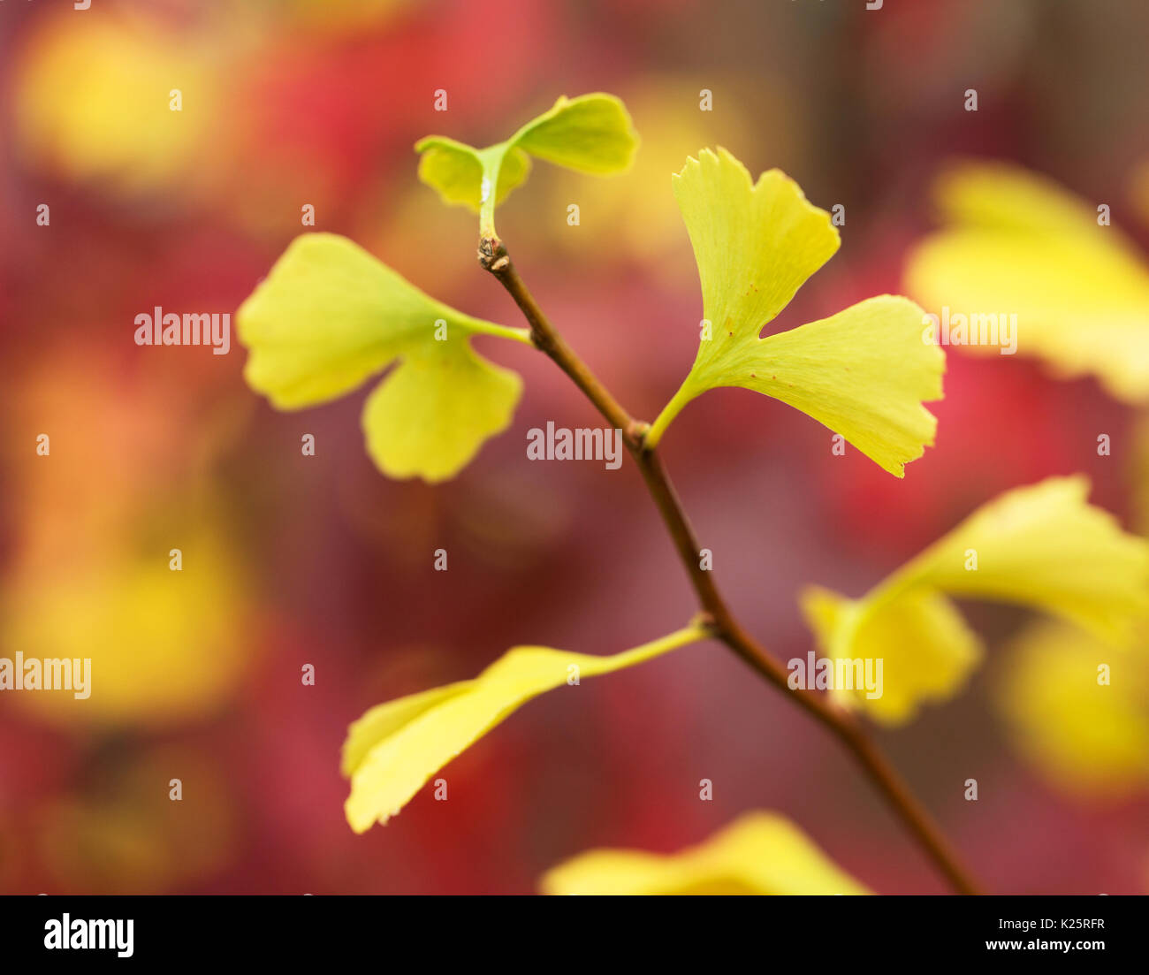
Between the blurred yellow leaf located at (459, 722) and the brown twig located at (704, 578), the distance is 51 millimeters.
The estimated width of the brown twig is 4 millimeters.
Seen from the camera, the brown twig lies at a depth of 255 millimeters.
